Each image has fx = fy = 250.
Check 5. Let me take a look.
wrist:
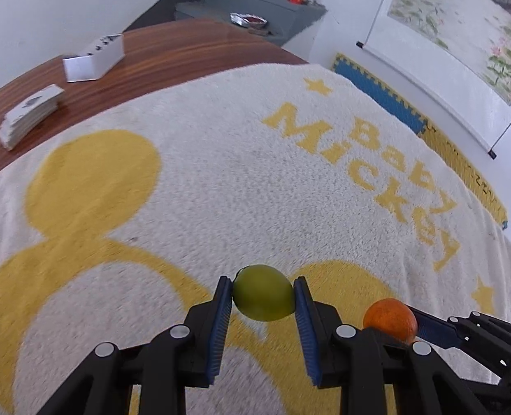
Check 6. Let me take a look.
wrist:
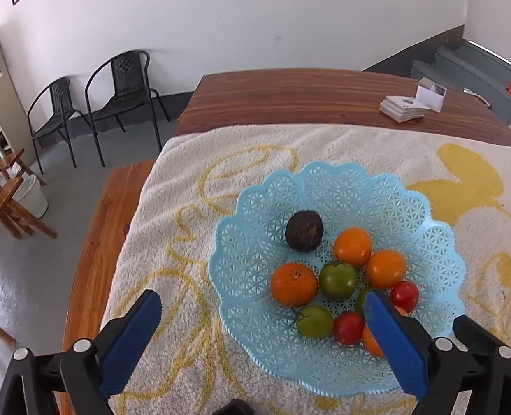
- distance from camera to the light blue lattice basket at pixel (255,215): 23.6 centimeters
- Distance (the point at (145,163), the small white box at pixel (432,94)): 97.2 centimeters
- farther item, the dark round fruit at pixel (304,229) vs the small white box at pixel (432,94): the small white box
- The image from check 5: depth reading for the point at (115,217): 19.0 centimeters
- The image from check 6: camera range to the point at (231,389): 16.3 centimeters
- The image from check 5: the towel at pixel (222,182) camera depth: 23.0 centimeters
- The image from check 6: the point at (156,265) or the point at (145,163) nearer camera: the point at (156,265)
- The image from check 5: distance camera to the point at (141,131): 25.2 centimeters
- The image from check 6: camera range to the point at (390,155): 34.5 centimeters
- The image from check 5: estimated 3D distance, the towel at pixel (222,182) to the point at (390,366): 19.8 centimeters
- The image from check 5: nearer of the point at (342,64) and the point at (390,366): the point at (390,366)
